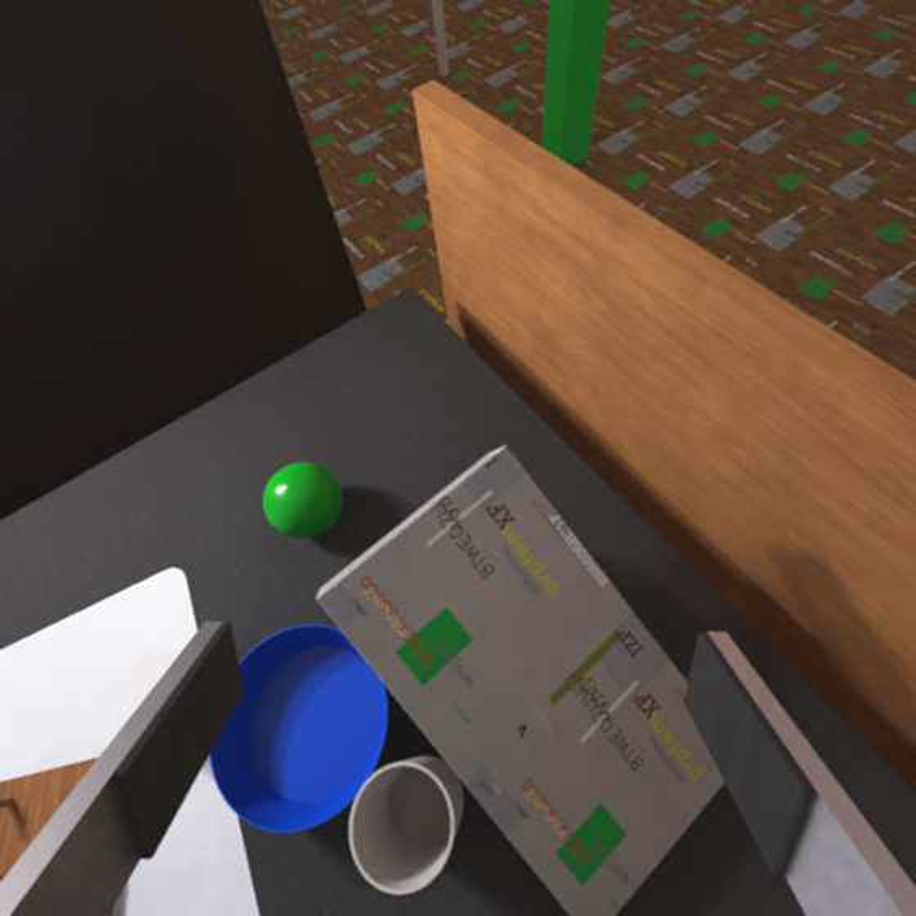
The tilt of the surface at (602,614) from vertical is 62 degrees.
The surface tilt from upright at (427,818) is 90 degrees.
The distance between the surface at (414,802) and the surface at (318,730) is 7.3 cm.
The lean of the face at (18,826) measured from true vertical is 90 degrees.
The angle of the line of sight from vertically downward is 29 degrees.
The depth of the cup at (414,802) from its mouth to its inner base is 7.0 cm.
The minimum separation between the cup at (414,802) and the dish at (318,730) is 0.6 cm.
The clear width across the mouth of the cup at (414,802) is 4.6 cm.
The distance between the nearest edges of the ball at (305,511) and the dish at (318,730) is 6.5 cm.
